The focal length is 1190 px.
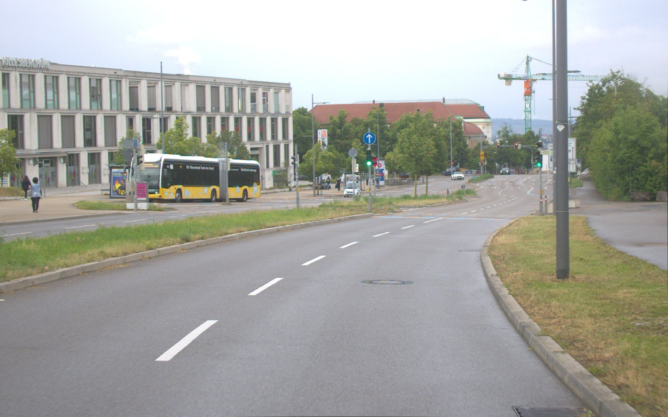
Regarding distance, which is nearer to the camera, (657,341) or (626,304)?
(657,341)

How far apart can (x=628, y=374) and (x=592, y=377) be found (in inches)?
10.6

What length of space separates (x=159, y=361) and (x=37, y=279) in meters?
7.21

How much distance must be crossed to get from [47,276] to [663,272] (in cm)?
941

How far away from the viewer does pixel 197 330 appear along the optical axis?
40.9ft

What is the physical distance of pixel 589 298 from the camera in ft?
48.4

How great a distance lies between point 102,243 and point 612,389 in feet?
59.6

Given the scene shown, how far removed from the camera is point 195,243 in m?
27.1

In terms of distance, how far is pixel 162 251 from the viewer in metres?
24.2

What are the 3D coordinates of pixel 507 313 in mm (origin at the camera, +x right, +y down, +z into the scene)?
(2140, 1322, 14494)

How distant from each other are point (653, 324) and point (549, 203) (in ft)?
142

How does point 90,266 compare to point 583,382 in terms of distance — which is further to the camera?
point 90,266

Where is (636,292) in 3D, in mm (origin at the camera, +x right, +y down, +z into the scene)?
(3990, 1147, 15616)

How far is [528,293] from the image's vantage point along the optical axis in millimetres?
16046

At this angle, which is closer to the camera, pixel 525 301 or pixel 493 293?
pixel 525 301

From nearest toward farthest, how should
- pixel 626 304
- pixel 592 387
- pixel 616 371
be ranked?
pixel 592 387
pixel 616 371
pixel 626 304

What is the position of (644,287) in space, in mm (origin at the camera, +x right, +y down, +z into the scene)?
(4204, 1119, 16011)

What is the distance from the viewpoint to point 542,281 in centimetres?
1725

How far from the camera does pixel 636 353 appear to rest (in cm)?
1002

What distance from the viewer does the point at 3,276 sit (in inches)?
646

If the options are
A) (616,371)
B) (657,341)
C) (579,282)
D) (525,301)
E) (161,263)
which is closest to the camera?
(616,371)

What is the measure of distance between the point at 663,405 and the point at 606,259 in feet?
47.4

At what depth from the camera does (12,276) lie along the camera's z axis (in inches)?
663
